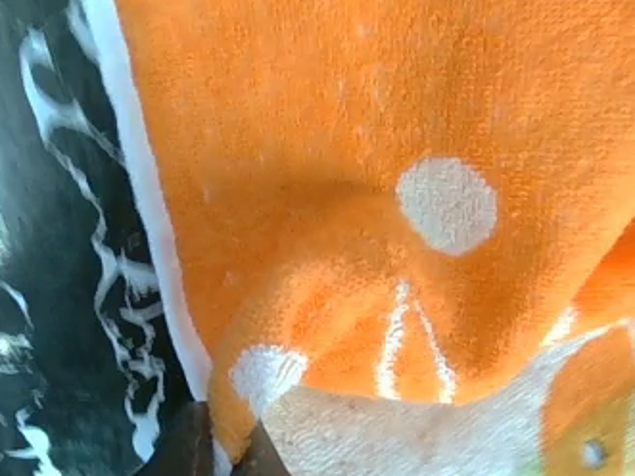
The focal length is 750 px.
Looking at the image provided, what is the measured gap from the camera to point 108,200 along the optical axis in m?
0.19

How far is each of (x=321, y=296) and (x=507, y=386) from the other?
78mm

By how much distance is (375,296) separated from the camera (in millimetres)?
164

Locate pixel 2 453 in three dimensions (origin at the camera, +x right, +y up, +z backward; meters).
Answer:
(-0.095, -0.065, -0.212)

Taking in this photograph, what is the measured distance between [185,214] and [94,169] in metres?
0.03

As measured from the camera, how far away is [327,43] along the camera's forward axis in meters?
0.18

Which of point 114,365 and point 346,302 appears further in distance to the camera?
point 114,365

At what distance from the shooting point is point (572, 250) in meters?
0.18

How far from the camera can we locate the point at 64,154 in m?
0.18

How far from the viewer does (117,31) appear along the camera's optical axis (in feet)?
0.56

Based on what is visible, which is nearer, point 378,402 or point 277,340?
point 277,340

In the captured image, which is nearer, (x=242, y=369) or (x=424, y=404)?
(x=242, y=369)

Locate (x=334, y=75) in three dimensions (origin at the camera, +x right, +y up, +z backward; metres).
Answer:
(0.003, 0.037, -0.179)

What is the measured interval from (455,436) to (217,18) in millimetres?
121

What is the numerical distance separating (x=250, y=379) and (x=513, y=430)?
10.3cm

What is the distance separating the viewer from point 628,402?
0.742 ft

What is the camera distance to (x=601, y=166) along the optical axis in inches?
7.08

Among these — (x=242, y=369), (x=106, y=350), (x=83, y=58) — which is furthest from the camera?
(x=106, y=350)

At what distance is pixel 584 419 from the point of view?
22.0 cm

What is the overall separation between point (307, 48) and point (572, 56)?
58 millimetres

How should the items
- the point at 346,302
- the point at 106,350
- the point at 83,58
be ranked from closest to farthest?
the point at 346,302, the point at 83,58, the point at 106,350

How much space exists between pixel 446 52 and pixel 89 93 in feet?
0.28

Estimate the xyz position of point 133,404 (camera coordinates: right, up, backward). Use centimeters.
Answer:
(-5.5, -5.0, -21.7)
